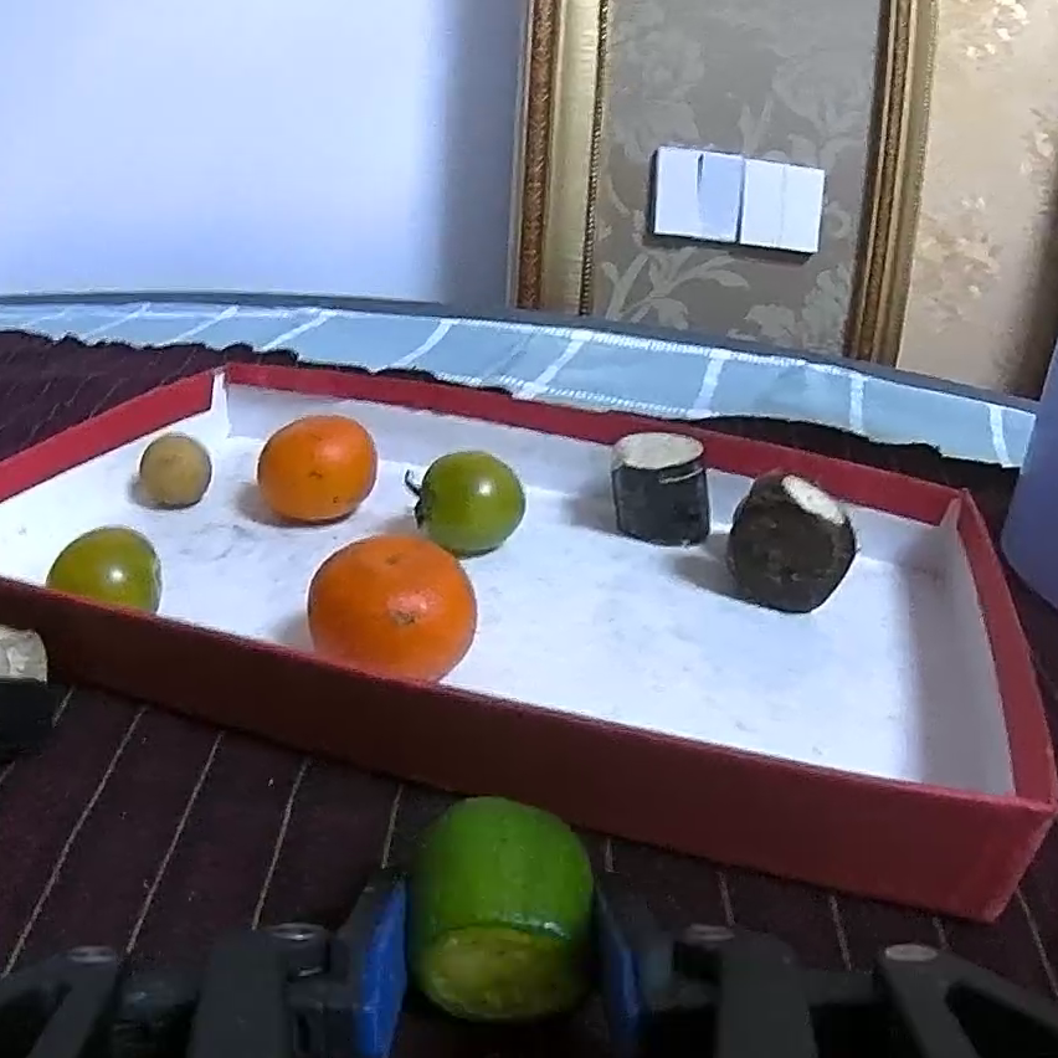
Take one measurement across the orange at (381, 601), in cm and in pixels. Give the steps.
Actual size: about 4.4 cm
Edge pixels: (309, 587), (476, 620)
Size in pixels = sqrt((476 - 309)^2 + (620 - 587)^2) = 170 px
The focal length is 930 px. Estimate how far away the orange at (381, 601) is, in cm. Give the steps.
Depth = focal length * actual size / size in pixels = 930 * 4.4 / 170 = 24.1 cm
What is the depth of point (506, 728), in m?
0.187
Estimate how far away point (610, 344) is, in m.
0.570
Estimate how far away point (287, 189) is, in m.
0.891
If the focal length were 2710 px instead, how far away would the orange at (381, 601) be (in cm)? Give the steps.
Depth = focal length * actual size / size in pixels = 2710 * 4.4 / 170 = 70.1 cm
